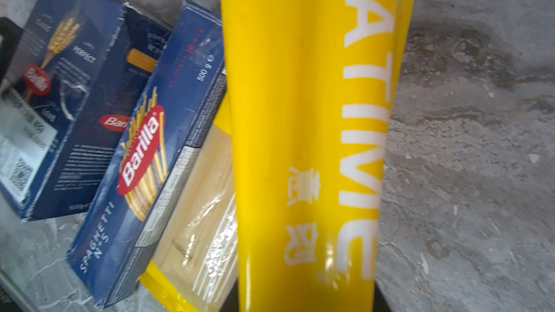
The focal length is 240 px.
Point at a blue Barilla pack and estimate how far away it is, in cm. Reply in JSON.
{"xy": [157, 151], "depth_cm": 21.4}
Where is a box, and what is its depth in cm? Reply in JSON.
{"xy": [49, 129], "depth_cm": 21.1}
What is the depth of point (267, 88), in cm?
6.3
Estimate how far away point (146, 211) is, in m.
0.218
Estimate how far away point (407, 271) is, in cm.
17.6
